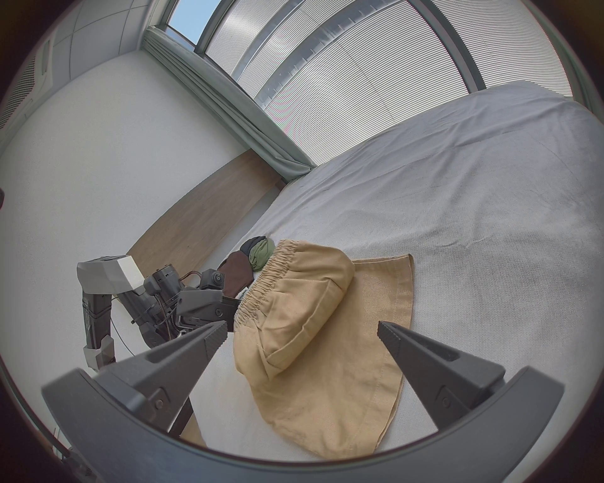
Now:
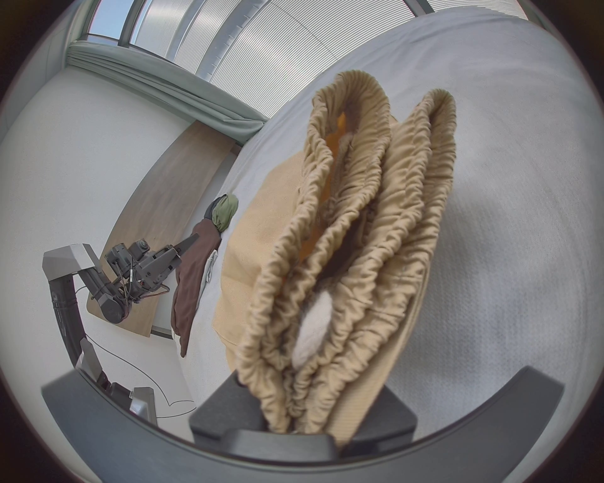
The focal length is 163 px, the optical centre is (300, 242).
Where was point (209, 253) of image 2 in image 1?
[241, 288]
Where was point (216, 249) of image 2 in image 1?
[247, 287]
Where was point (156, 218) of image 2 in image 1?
[194, 228]
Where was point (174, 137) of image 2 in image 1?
[227, 160]
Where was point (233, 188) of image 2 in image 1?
[272, 232]
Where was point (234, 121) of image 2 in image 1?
[284, 160]
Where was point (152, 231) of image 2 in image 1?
[187, 239]
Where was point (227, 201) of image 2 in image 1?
[266, 247]
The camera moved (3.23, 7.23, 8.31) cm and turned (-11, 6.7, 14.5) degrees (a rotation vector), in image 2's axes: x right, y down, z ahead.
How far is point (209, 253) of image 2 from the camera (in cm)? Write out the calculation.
Same point in image 1: (241, 288)
Lens distortion: too large to triangulate
Depth by eye ≈ 40.2 cm
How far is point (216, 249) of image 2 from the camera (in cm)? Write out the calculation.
Same point in image 1: (247, 287)
Lens distortion: too large to triangulate
Depth by eye ≈ 41.5 cm
